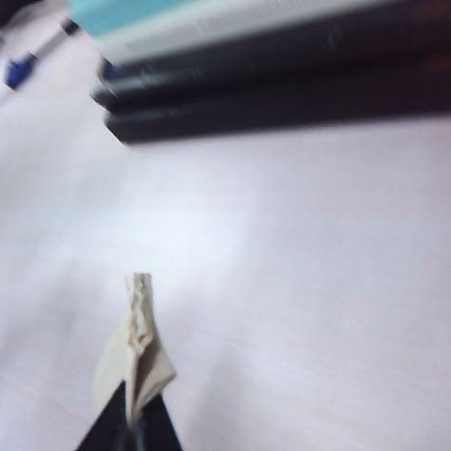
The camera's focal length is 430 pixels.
- the books at [289, 84] L/R of the fingertips: right
- the books at [289, 84] depth along approach from the gripper tips: 7.0 inches
